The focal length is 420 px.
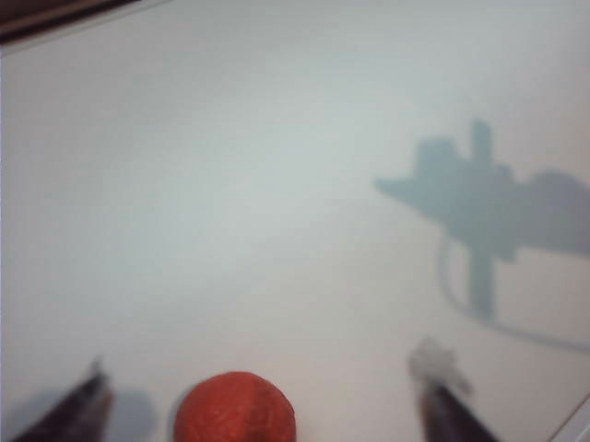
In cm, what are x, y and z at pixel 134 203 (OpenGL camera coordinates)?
(-14.1, 1.5, -35.0)

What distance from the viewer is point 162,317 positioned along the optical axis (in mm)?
313

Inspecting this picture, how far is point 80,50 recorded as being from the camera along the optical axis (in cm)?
41.3

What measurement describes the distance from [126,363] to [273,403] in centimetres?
12.1

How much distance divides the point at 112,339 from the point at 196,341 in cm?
5.9

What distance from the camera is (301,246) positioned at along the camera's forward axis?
0.35 meters

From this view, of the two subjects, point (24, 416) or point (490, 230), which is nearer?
point (24, 416)

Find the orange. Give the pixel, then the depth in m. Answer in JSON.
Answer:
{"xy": [236, 408], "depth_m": 0.233}

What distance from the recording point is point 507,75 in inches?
19.19

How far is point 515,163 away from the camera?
1.408ft

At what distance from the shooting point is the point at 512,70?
49.2 centimetres

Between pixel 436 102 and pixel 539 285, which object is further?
pixel 436 102

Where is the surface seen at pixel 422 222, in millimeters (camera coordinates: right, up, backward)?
(109, 0, -382)

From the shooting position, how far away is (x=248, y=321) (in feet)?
1.05

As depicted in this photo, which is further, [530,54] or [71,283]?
[530,54]

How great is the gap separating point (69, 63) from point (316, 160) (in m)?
0.26

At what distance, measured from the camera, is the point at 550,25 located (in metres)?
0.54

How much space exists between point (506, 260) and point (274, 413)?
0.25 m
